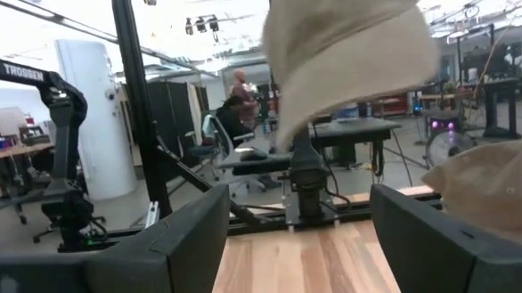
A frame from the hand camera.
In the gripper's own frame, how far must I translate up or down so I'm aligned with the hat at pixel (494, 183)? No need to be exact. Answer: 0.12 metres down
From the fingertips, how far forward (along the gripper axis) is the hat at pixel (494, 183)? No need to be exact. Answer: roughly 0.23 metres
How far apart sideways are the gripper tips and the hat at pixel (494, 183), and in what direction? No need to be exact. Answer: 0.27 metres right
